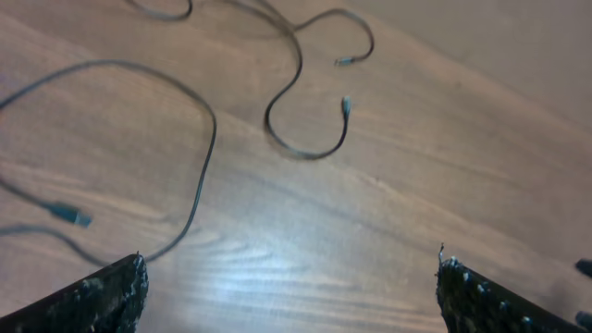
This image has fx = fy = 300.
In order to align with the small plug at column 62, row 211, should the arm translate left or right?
left

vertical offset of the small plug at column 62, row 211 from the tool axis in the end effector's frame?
down by 11.5 cm

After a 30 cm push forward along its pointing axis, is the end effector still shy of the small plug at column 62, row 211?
nope

